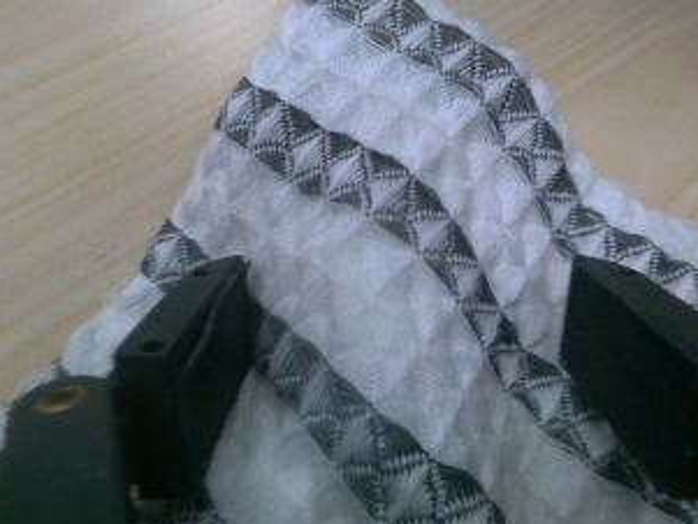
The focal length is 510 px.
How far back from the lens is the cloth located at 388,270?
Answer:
3.4 inches or so.
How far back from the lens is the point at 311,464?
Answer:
3.1 inches or so.
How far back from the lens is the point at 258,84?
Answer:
4.3 inches or so.
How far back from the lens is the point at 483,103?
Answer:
4.0 inches or so.
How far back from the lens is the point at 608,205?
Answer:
4.2 inches or so.
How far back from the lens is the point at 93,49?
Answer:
6.1 inches or so.
